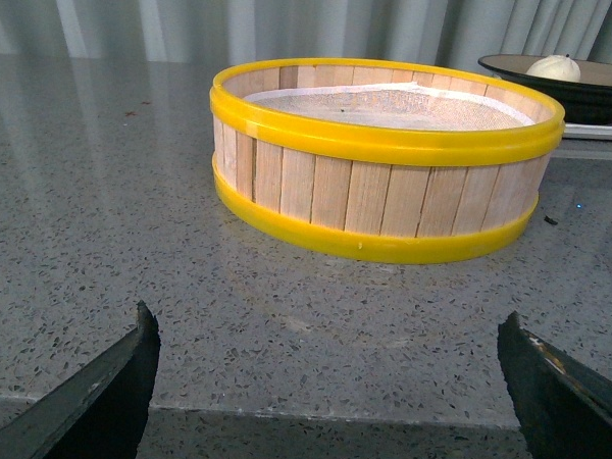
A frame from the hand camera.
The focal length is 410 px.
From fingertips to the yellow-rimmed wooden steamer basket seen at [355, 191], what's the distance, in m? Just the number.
0.108

